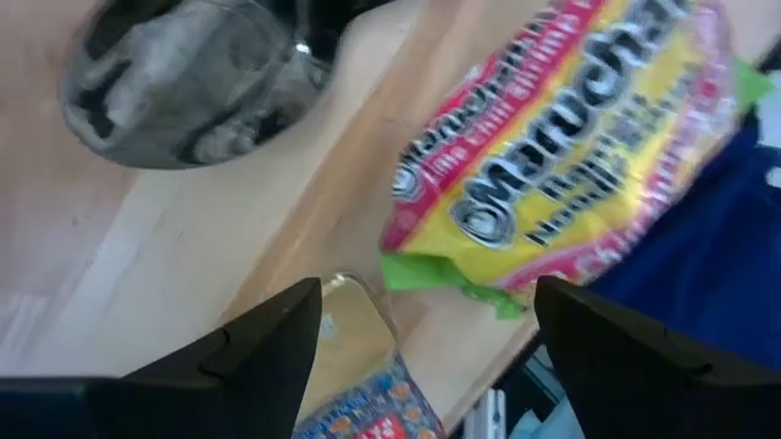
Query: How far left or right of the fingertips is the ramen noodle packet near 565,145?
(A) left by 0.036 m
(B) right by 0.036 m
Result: (B) right by 0.036 m
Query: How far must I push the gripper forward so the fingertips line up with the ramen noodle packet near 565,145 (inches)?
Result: 0.4 in
